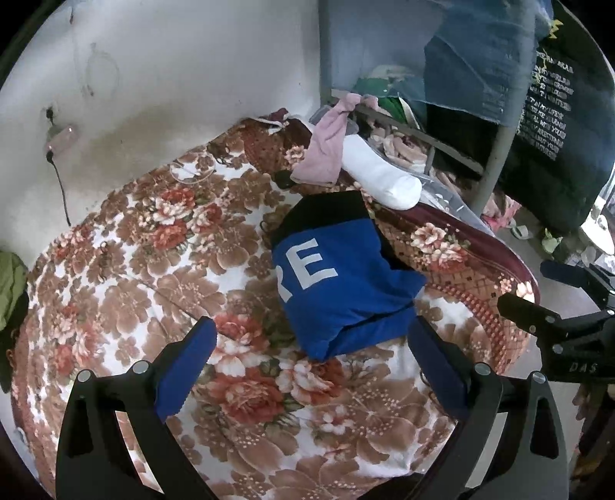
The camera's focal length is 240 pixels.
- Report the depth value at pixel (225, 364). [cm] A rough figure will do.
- 43 cm
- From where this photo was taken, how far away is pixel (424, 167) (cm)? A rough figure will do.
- 71 cm
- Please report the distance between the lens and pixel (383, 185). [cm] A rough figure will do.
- 67 cm
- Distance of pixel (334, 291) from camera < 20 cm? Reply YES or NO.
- NO
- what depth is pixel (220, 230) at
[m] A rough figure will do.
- 0.69 m
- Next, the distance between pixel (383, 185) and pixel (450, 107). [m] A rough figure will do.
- 0.32 m
